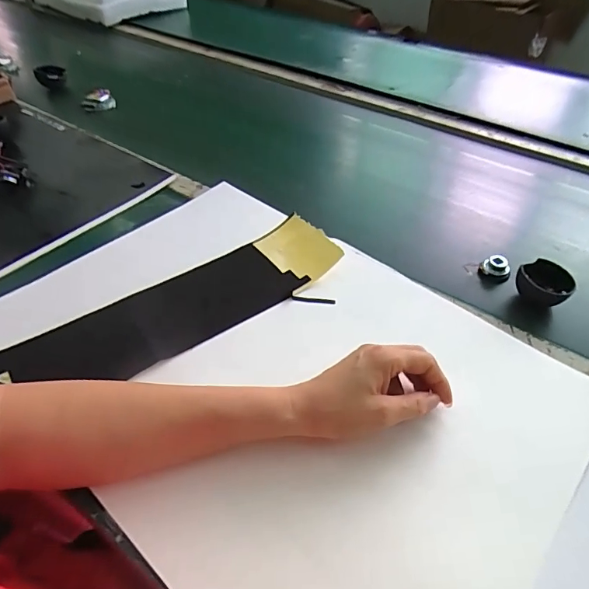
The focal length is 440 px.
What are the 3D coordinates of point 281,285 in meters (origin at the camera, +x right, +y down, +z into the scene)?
(-0.014, -0.010, 0.513)

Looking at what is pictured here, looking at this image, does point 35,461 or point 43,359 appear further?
point 43,359

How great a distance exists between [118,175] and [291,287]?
0.389 meters

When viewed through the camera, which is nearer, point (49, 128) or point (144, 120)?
point (49, 128)

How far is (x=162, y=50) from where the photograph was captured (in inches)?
50.86

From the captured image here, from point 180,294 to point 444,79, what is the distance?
88.3 centimetres

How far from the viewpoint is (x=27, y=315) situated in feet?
1.989

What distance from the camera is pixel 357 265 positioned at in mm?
521

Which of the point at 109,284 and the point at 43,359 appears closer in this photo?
the point at 43,359

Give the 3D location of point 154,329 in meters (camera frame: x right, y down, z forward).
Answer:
(-0.146, 0.037, 0.469)

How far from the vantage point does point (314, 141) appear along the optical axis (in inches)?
34.83

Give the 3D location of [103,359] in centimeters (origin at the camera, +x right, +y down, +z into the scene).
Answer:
(-19.8, 6.8, 46.9)

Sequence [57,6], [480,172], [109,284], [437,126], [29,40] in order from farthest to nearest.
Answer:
1. [29,40]
2. [57,6]
3. [437,126]
4. [480,172]
5. [109,284]

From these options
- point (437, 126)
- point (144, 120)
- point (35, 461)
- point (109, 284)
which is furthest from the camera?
point (144, 120)

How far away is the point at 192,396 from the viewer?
359 mm

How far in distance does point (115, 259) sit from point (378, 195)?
41.9 centimetres

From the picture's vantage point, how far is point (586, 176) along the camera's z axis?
71.3 cm

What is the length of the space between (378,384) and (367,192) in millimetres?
464

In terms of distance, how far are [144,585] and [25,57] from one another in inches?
82.16

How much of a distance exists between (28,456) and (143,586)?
160 mm

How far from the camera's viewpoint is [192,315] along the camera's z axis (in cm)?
48.3

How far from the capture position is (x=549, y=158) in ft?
2.482

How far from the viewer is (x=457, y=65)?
1074 millimetres
